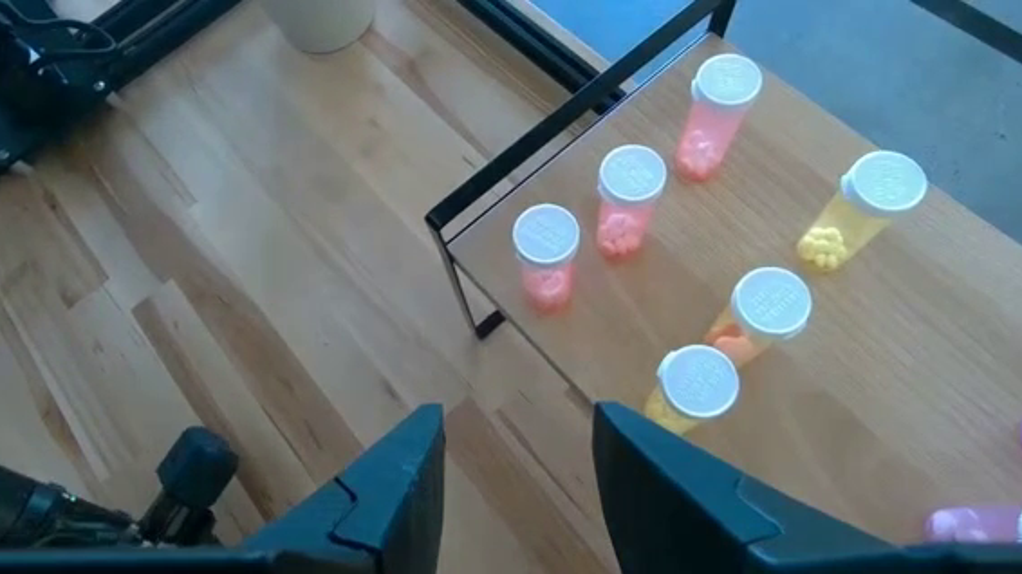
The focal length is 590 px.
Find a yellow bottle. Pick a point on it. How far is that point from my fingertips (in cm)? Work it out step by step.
Where the fingertips would meet: pixel (529, 425), depth ≈ 10.9 cm
Yellow bottle: pixel (880, 195), depth ≈ 22.3 cm
Forward = object depth − fingertip depth = 22.3 − 10.9 = 11.4 cm
Right of the fingertips ≈ 14.6 cm
Down from the fingertips ≈ -6.8 cm
Distance = √(forward² + right² + down²) = √(11.4² + 14.6² + (-6.8)²) = 19.7 cm
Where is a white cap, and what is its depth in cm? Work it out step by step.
Location: (696, 372)
Edge pixels: (659, 381), (737, 381)
Size in the image = 737 − 659 = 78 px
Real size ≈ 2.7 cm
Distance = focal length × real size ÷ size in the image = 590 × 2.7 ÷ 78 = 20.4 cm
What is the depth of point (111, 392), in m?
0.474
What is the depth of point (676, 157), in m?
0.309
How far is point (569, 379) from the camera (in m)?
0.280
